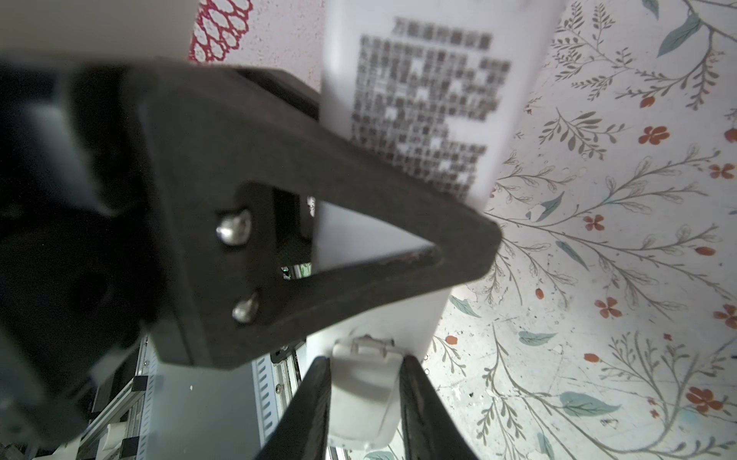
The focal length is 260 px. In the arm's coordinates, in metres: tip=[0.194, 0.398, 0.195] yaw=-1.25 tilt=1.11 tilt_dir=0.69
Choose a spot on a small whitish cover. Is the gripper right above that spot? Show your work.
Small whitish cover: pixel (363, 401)
Going straight down, the gripper lands at: (363, 369)
Offset right in the picture ≈ -0.006 m
Offset up in the picture ≈ -0.009 m
Picture right, in the arm's axes = (cos(yaw), sin(yaw)) = (cos(-1.25), sin(-1.25)) = (0.315, -0.949)
Picture up, in the arm's axes = (-sin(yaw), cos(yaw)) = (0.949, 0.315)
Move = offset right · picture right + offset up · picture up = -0.006 · (0.315, -0.949) + (-0.009) · (0.949, 0.315) = (-0.010, 0.003) m
Target = tip + move = (0.194, 0.398) + (-0.010, 0.003) = (0.184, 0.401) m
Distance to move = √((-0.010)² + 0.003²) = 0.010 m
Lined up (within 0.02 m)? 0.010 < 0.02, so yes
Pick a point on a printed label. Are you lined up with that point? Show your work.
Printed label: pixel (431, 111)
Going straight down, the gripper lands at: (363, 369)
Offset right in the picture ≈ 0.053 m
Offset up in the picture ≈ 0.045 m
Picture right, in the arm's axes = (cos(yaw), sin(yaw)) = (cos(-1.25), sin(-1.25)) = (0.315, -0.949)
Picture up, in the arm's axes = (-sin(yaw), cos(yaw)) = (0.949, 0.315)
Move = offset right · picture right + offset up · picture up = 0.053 · (0.315, -0.949) + 0.045 · (0.949, 0.315) = (0.059, -0.036) m
Target = tip + move = (0.194, 0.398) + (0.059, -0.036) = (0.253, 0.362) m
Distance to move = √(0.059² + (-0.036)²) = 0.069 m
Lined up (within 0.02 m)? 0.069 ≥ 0.02, so no
